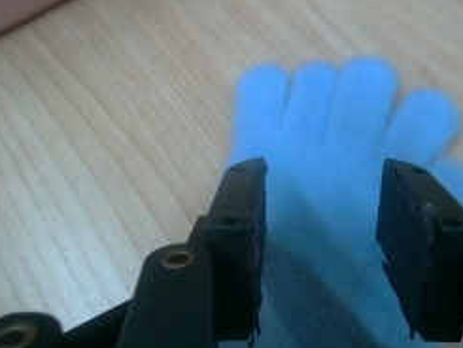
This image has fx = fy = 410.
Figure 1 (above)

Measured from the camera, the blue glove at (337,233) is 12.1 centimetres away.
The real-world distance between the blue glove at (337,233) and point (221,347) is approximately 4.6 centimetres.
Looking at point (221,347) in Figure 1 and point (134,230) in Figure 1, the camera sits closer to point (221,347) in Figure 1.
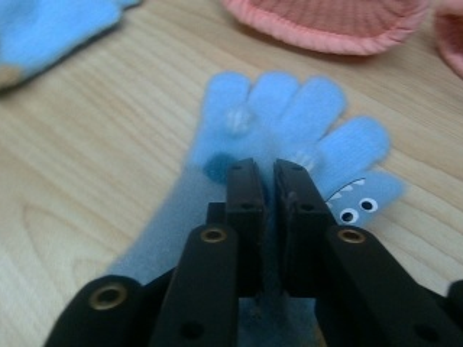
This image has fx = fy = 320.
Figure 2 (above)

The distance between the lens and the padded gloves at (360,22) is 13.7 centimetres.
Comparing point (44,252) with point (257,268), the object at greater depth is point (44,252).
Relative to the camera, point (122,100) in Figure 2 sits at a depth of 14.1 centimetres.
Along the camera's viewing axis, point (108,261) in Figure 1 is 13.0 centimetres out.
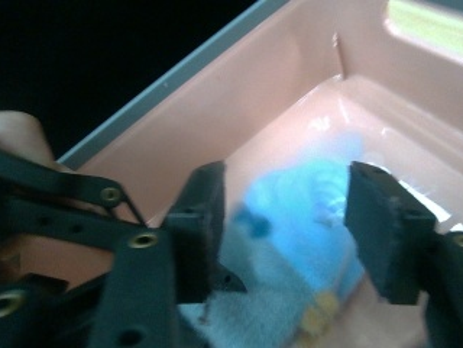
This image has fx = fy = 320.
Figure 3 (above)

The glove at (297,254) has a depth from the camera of 19.2 centimetres.
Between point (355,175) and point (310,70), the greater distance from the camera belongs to point (310,70).
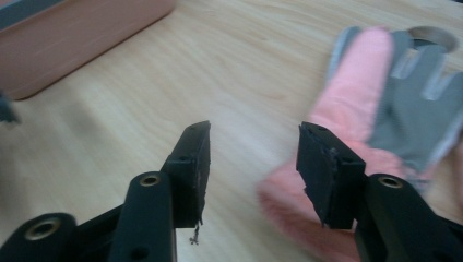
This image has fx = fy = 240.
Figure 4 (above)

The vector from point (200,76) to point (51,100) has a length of 17.5 centimetres.
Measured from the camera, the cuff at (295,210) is 13.6 centimetres away.
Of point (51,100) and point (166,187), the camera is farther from point (51,100).
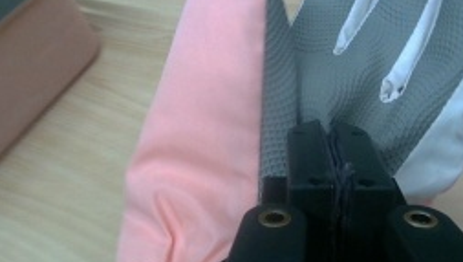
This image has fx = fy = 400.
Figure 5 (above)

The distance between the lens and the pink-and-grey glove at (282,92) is 12.5 centimetres.
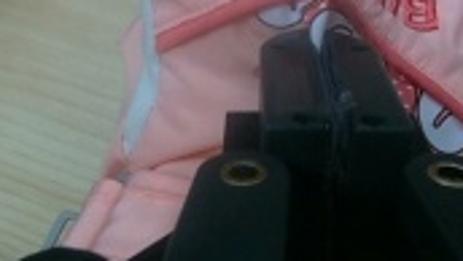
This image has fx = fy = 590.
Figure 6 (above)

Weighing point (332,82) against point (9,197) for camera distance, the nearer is point (332,82).
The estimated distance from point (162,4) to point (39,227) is 15.3 centimetres.
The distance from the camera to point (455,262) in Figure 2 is 10.7 centimetres.
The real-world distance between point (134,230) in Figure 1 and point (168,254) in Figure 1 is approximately 6.4 centimetres.
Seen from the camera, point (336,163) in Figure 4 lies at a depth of 7.3 centimetres.
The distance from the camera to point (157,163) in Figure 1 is 14.3 centimetres.
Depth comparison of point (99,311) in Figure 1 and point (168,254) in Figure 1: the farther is point (99,311) in Figure 1.
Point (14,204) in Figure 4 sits 20.2 centimetres from the camera.
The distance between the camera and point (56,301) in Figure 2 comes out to 10.0 centimetres.
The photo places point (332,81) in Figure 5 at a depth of 13.7 centimetres.
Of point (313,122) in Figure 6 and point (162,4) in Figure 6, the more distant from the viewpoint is point (162,4) in Figure 6.
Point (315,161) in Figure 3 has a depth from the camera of 21.9 centimetres.
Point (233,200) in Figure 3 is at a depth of 23.5 centimetres.
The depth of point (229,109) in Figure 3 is 23.2 centimetres.
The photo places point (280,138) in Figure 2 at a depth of 11.1 centimetres.
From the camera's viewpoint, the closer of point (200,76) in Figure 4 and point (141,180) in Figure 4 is point (141,180) in Figure 4.
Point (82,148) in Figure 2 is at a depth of 12.8 centimetres.
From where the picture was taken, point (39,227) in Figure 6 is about 24.7 centimetres away.
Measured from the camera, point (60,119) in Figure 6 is 27.0 centimetres away.
